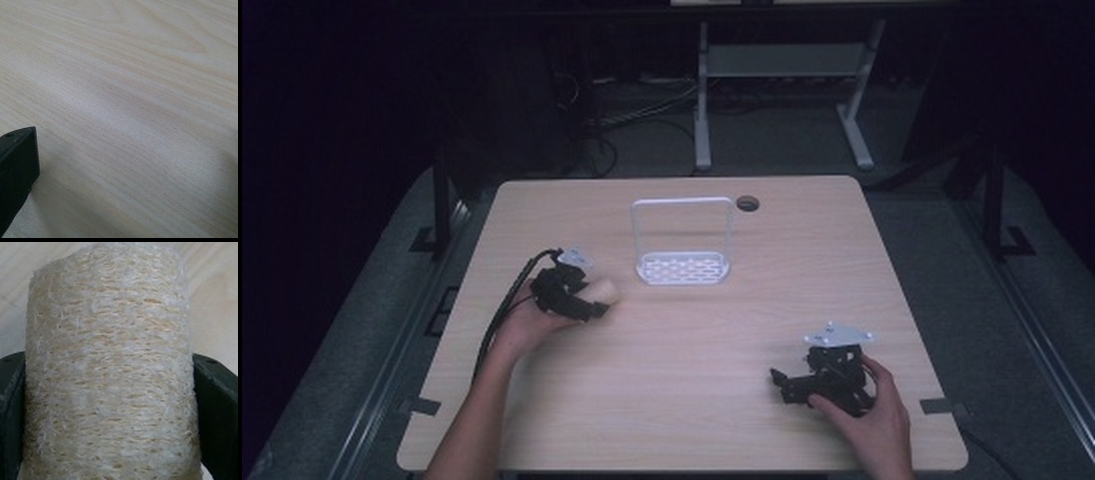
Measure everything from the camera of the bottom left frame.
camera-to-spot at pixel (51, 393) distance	6.8 centimetres
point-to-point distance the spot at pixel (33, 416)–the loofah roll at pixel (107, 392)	1.9 centimetres
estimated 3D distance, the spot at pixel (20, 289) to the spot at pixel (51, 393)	7.5 centimetres
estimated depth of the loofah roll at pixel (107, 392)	6.5 centimetres
